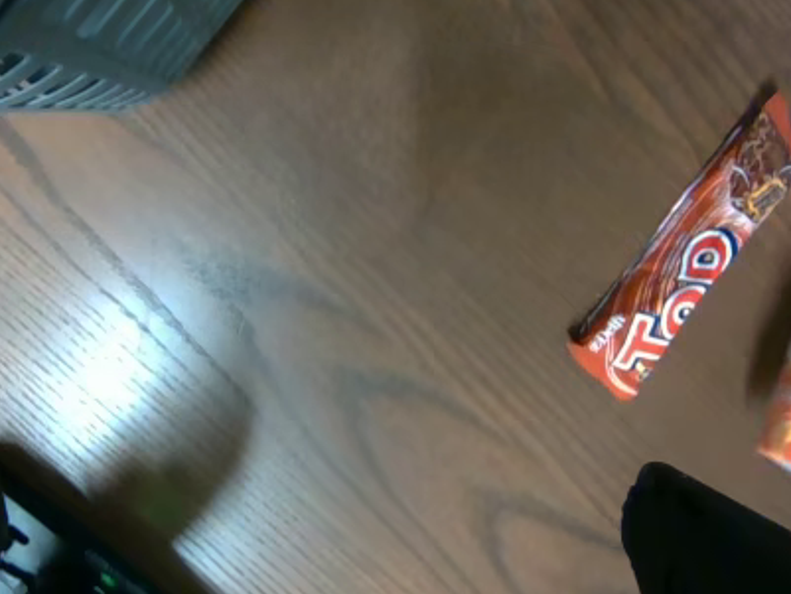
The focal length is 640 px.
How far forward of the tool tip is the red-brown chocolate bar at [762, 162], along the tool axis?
Looks like 272 mm.
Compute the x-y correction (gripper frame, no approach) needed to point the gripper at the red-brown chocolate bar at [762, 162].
The gripper should go 248 mm right and 28 mm down.
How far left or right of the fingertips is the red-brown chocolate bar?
I'd say 248 mm right.
